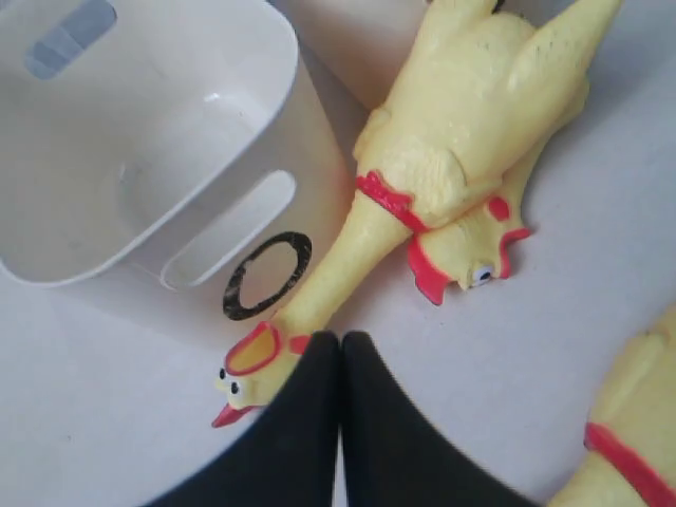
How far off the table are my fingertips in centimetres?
approx. 19 centimeters
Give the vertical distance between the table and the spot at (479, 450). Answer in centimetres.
approx. 0 centimeters
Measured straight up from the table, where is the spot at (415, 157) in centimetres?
approx. 8 centimeters
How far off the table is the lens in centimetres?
approx. 31 centimeters
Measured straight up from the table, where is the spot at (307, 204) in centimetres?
approx. 8 centimeters
